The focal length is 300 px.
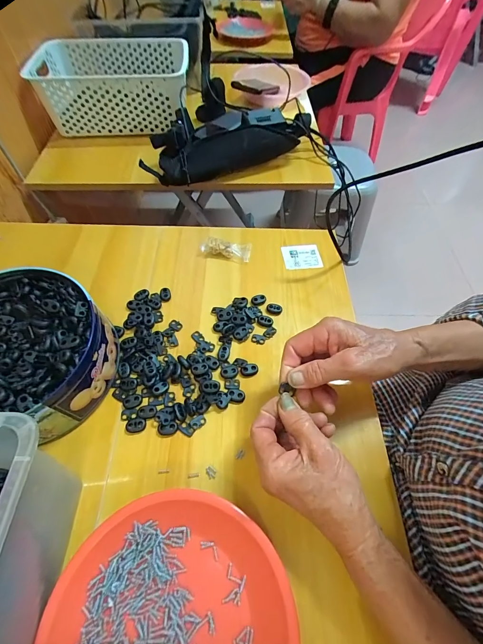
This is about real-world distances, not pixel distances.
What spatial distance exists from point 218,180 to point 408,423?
0.51 m

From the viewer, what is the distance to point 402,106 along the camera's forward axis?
1.96 m

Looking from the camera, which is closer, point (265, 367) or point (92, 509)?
point (92, 509)

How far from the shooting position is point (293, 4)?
974mm

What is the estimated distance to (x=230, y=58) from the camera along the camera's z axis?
87.8cm

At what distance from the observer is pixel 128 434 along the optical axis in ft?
1.08

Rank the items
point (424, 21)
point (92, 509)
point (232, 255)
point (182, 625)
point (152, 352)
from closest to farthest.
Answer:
point (182, 625) → point (92, 509) → point (152, 352) → point (232, 255) → point (424, 21)

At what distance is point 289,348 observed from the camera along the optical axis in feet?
0.98

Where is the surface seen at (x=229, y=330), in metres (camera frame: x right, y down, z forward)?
(-0.016, 0.012, 0.396)

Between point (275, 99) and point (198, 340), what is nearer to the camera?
point (198, 340)

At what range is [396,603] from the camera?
0.701 ft

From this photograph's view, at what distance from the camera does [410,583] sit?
228 mm

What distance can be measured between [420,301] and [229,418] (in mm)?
1246

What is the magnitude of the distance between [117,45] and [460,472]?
93.6cm

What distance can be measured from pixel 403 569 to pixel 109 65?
0.99 metres

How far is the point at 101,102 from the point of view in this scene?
587 millimetres

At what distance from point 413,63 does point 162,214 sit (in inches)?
76.70

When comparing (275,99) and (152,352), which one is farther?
(275,99)

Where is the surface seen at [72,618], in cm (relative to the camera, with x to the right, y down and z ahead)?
(-13.7, 24.0, 24.2)

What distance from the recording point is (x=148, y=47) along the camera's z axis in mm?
660

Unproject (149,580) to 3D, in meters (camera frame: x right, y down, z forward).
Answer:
(-0.081, 0.226, 0.262)

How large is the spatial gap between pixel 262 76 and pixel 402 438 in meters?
0.87

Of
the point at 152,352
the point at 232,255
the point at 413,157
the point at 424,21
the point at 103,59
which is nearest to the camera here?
the point at 152,352
